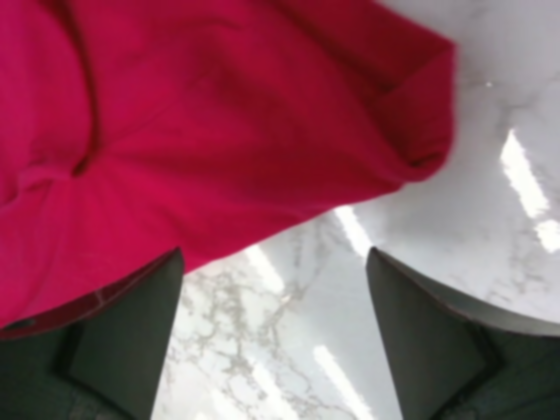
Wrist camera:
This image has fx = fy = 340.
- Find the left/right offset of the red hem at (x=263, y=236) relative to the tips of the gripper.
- 0.6 cm left
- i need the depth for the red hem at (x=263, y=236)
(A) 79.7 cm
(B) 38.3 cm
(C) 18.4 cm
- (C)
